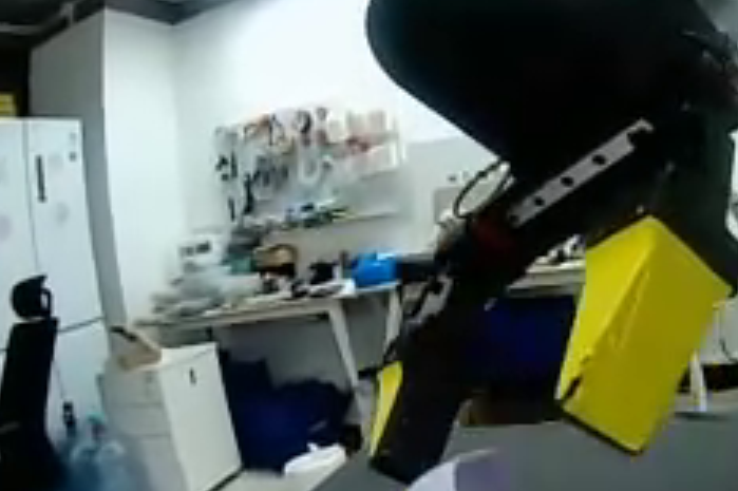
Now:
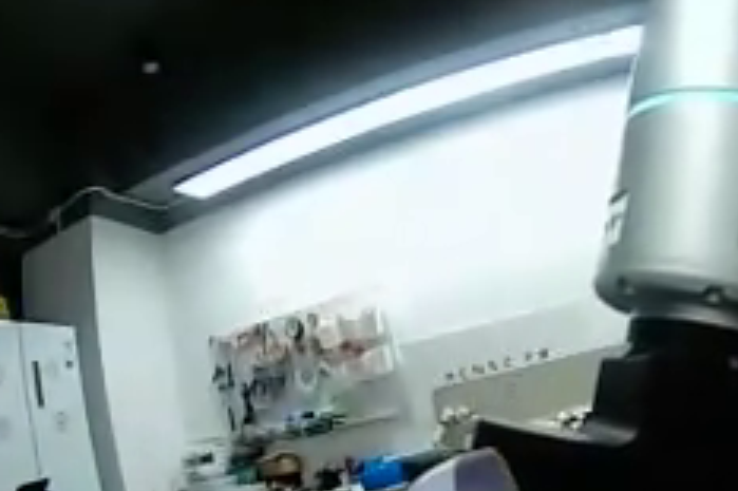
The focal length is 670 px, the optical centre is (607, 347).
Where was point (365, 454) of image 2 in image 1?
[361, 249]
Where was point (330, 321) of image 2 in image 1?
[339, 116]
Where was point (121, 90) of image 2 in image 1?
out of view
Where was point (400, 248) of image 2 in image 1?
hidden
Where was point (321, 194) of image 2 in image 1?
out of view
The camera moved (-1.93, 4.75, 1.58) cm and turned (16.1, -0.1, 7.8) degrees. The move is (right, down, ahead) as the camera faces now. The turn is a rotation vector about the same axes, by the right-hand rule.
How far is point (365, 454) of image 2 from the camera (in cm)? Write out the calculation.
In image 1: (361, 249)
Lens distortion: too large to triangulate
Depth ≈ 322.8 cm
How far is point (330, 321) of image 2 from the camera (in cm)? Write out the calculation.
In image 1: (339, 116)
Lens distortion: too large to triangulate
Depth ≈ 327.7 cm
